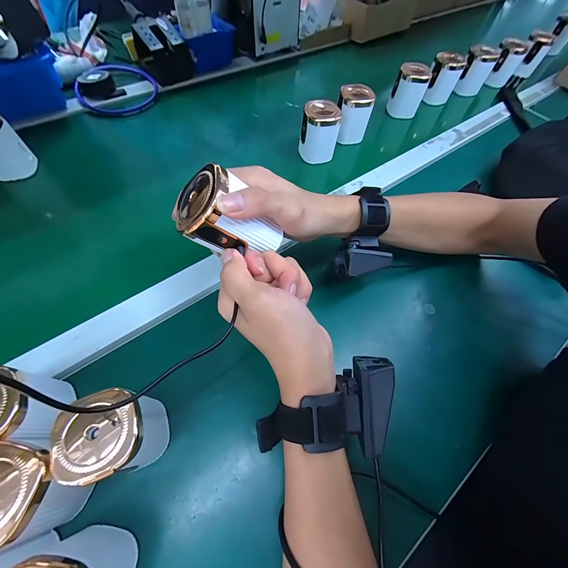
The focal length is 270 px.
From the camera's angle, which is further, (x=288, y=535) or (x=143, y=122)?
(x=143, y=122)

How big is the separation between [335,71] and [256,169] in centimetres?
69.0

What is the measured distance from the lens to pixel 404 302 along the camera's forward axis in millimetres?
329

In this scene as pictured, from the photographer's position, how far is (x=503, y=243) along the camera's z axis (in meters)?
0.307

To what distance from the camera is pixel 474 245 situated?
0.326 m

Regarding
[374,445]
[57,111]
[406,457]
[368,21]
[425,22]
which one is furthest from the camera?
[425,22]

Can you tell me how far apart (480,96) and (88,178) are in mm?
891

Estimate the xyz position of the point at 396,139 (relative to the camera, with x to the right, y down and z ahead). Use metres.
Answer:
(0.244, -0.313, 0.578)

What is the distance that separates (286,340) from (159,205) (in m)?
0.593

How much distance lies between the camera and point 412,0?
26.88 inches

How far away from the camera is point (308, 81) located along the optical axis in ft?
2.233

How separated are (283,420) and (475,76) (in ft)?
2.536

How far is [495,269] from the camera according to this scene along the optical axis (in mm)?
361

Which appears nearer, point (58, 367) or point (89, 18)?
point (58, 367)

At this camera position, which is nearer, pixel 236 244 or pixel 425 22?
pixel 236 244

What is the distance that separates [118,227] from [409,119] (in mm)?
667

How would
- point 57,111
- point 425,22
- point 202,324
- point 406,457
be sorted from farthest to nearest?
1. point 425,22
2. point 57,111
3. point 202,324
4. point 406,457

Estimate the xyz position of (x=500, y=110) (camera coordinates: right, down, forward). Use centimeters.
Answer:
(45.6, -36.4, 56.2)

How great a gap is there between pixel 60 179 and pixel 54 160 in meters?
0.033

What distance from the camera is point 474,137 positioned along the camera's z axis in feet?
1.658

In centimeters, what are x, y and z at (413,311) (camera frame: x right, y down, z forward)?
(15.7, 3.4, 32.4)

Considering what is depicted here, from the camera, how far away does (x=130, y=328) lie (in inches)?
11.35

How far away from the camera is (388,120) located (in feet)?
1.769
